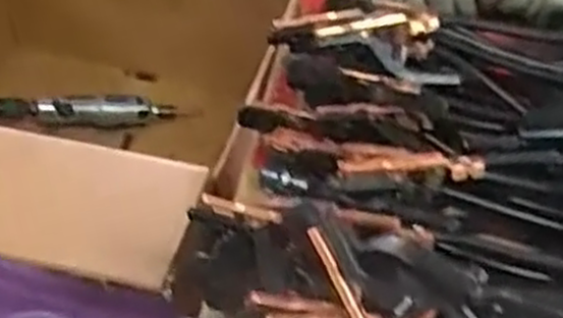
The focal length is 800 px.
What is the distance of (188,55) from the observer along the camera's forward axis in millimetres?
1141

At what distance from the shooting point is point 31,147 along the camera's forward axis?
757mm

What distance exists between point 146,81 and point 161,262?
0.570 meters

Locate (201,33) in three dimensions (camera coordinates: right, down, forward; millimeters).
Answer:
(-112, -174, 1113)

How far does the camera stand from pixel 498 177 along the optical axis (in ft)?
1.786

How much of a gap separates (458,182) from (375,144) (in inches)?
2.54

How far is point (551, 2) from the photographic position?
27.82 inches

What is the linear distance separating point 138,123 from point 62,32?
0.573 feet

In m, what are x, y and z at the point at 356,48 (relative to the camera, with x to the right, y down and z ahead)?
(0.059, -0.087, 0.637)

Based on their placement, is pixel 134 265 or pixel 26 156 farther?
pixel 26 156

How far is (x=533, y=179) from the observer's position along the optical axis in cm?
54.8

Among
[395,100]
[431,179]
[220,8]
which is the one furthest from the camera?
[220,8]

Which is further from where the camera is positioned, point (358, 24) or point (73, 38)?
point (73, 38)

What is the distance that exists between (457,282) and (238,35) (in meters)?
0.756

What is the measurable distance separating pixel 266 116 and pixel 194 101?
0.545m

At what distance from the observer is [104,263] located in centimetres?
65.6

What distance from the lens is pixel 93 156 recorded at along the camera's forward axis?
75.4cm

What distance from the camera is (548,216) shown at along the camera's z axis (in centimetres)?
55.5

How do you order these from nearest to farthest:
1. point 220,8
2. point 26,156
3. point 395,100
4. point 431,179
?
1. point 431,179
2. point 395,100
3. point 26,156
4. point 220,8

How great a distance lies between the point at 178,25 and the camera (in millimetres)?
1108

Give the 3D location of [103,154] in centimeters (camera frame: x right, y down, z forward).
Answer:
(-17.0, -0.4, 75.8)

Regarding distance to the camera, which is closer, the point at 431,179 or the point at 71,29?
the point at 431,179

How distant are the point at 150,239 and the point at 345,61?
0.220m
